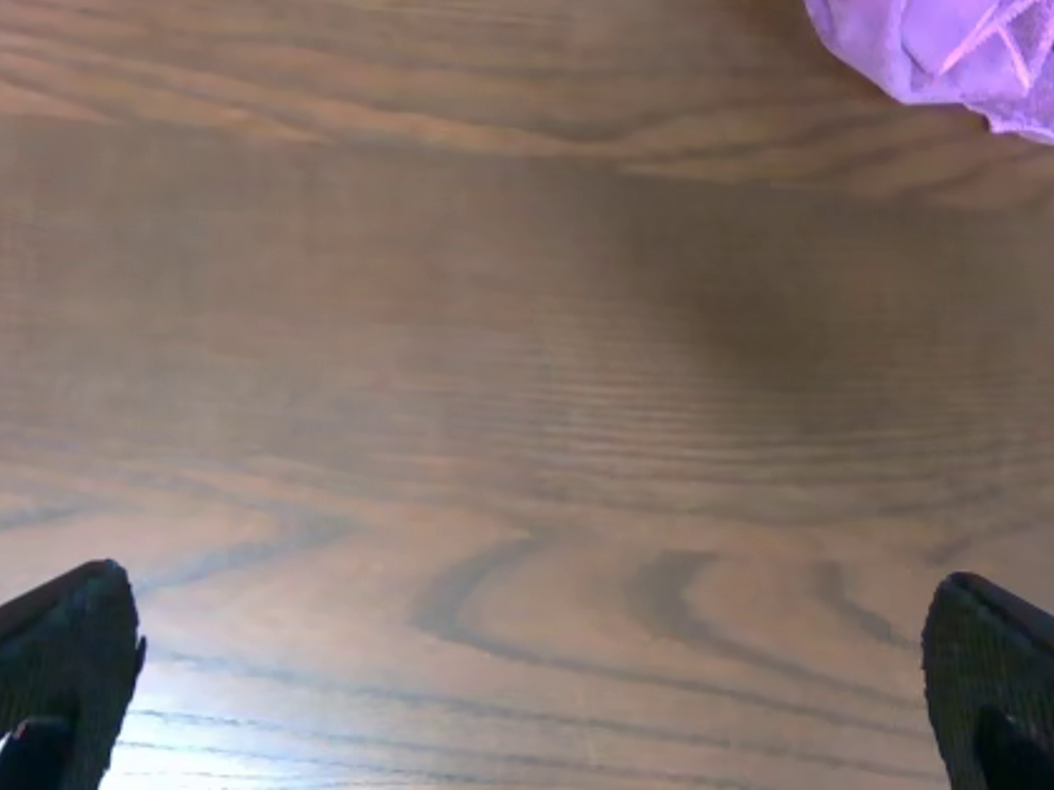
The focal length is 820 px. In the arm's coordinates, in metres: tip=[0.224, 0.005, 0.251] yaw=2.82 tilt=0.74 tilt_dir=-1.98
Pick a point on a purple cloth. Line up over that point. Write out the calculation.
Purple cloth: at (1040, 3)
Spot straight below the gripper: (477, 606)
Offset right in the picture ≈ 0.272 m
Offset up in the picture ≈ 0.286 m
Picture right, in the arm's axes = (cos(yaw), sin(yaw)) = (cos(2.82), sin(2.82)) = (-0.949, 0.316)
Picture up, in the arm's axes = (-sin(yaw), cos(yaw)) = (-0.316, -0.949)
Move = offset right × picture right + offset up × picture up = 0.272 × (-0.949, 0.316) + 0.286 × (-0.316, -0.949) = (-0.349, -0.185) m
Target = tip + move = (0.224, 0.005) + (-0.349, -0.185) = (-0.125, -0.180) m
Length of the move = √((-0.349)² + (-0.185)²) = 0.395 m
Lined up before moving (within 0.02 m)? 0.395 ≥ 0.02, so no
